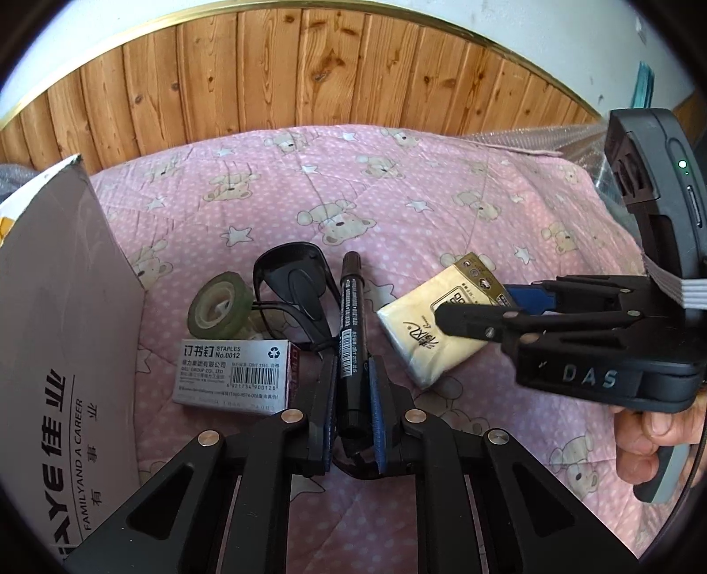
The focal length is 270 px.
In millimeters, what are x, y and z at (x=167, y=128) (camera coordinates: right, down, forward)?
(-289, -261, 301)

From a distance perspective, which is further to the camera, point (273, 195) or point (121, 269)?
point (273, 195)

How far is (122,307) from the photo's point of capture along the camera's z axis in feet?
0.41

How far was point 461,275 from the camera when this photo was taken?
0.545 feet

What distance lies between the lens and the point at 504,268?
228mm

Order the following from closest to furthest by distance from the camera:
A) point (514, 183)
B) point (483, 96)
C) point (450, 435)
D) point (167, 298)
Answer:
point (450, 435) → point (167, 298) → point (514, 183) → point (483, 96)

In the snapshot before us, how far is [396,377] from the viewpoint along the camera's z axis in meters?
0.15

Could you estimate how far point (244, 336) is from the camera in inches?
6.01

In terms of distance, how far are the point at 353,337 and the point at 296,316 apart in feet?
0.12

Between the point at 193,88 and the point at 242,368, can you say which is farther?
the point at 193,88

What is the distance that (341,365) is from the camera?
12.1cm

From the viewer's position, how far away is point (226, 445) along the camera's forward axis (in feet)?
0.22

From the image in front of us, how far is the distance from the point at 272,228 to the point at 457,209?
0.20m

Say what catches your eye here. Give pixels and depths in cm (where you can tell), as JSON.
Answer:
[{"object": "grey cardboard box", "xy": [57, 336]}, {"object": "black marker", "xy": [350, 336], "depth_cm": 13.5}, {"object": "tape roll", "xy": [218, 305], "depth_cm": 15.4}, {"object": "wooden panel wall", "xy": [309, 66], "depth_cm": 30.0}]

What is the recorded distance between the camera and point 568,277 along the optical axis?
0.442 ft

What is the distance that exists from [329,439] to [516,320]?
85mm

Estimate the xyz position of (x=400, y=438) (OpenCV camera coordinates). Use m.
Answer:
(0.015, 0.044, 0.073)

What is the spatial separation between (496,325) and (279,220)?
19.1 cm
